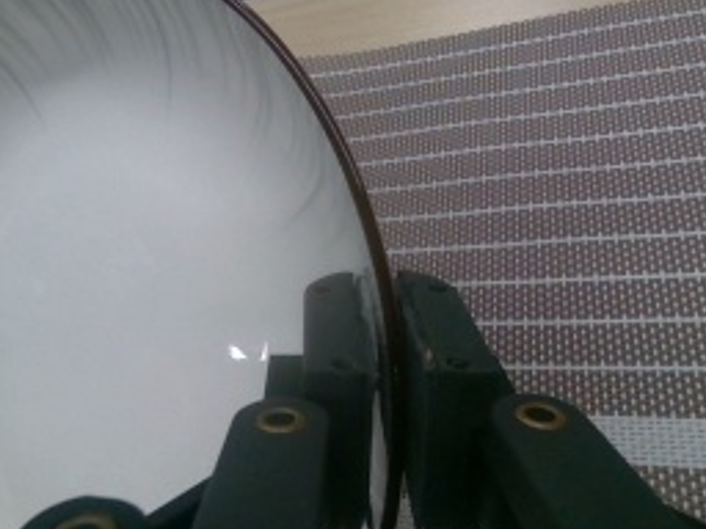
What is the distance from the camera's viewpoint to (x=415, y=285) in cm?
9.7

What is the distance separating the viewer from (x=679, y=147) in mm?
182

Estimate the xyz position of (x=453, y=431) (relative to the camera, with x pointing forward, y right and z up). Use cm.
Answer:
(7.4, 1.2, -2.1)

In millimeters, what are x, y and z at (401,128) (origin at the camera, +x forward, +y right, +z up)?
(221, 17, 50)

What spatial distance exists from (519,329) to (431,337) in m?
0.09

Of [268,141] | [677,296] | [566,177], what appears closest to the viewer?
[268,141]

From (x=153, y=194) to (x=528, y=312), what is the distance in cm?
10.7

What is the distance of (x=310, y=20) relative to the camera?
11.00 inches

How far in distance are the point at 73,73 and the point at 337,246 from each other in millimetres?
92

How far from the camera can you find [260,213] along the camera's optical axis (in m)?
0.14

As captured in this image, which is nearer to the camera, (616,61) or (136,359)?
(136,359)

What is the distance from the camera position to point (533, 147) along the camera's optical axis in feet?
0.65

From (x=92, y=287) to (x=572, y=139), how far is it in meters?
0.15

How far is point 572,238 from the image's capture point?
0.575 feet

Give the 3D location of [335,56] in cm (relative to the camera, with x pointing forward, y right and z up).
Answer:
(25.7, -0.8, 8.9)

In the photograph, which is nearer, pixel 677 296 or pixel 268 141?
pixel 268 141

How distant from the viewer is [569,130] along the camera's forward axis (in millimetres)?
198

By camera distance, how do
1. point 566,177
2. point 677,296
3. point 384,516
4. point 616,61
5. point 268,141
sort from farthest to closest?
1. point 616,61
2. point 566,177
3. point 677,296
4. point 268,141
5. point 384,516

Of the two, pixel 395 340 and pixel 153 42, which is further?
pixel 153 42

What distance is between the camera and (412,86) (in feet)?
0.76

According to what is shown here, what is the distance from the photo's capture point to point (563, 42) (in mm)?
221

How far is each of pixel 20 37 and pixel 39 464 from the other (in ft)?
0.38

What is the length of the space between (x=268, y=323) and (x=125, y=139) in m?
0.07
